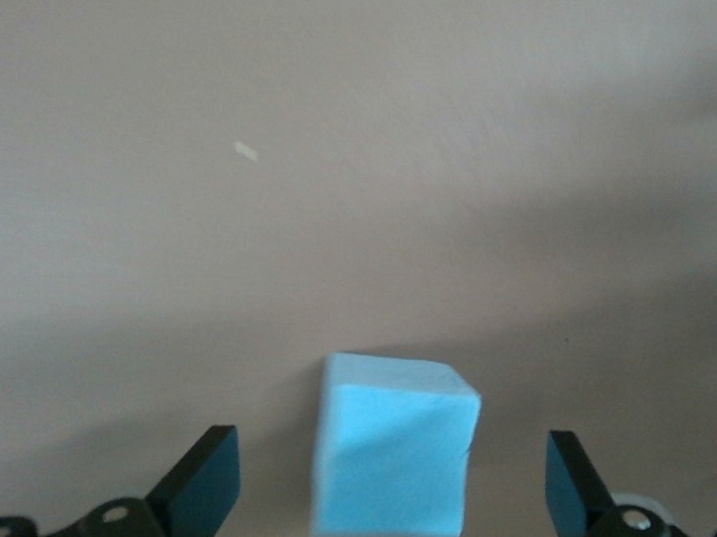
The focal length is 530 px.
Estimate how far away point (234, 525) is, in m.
0.237
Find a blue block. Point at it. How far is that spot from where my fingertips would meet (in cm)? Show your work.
Where the fingertips would meet: at (393, 461), depth ~ 16.4 cm
Blue block: at (399, 418), depth ~ 19.1 cm
Forward = object depth - fingertip depth = 19.1 - 16.4 = 2.7 cm
Right of the fingertips ~ 0.1 cm
Down from the fingertips ~ -0.6 cm
Straight-line distance = sqrt(forward**2 + right**2 + down**2) = sqrt(2.7**2 + 0.1**2 + (-0.6)**2) = 2.8 cm
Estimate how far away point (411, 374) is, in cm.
22.1
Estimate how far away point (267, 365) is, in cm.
23.9
